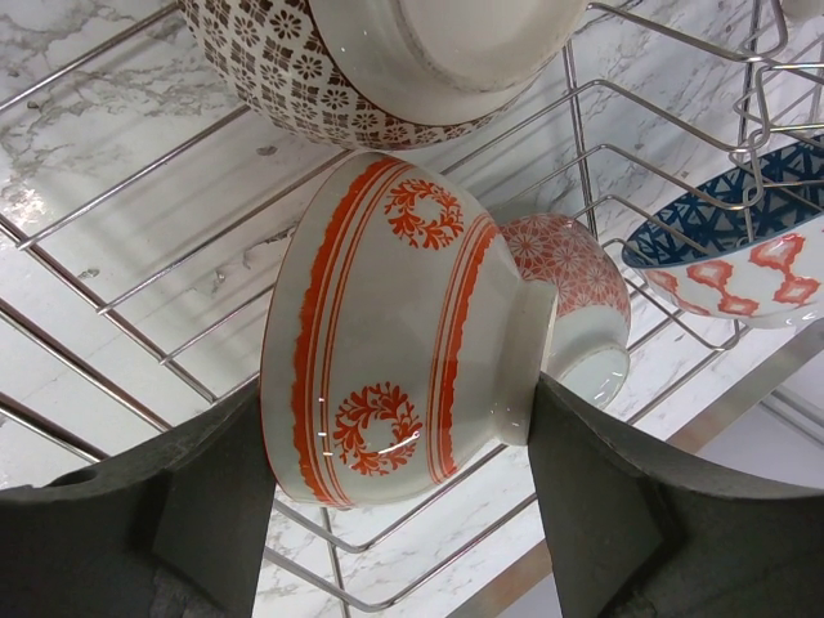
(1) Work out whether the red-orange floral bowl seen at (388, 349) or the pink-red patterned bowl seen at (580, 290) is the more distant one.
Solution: the pink-red patterned bowl
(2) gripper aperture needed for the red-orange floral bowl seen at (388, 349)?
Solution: about 6.6 cm
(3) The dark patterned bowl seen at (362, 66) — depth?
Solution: about 10.3 cm
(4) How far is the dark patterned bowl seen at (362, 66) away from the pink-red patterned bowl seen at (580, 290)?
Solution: about 14.0 cm
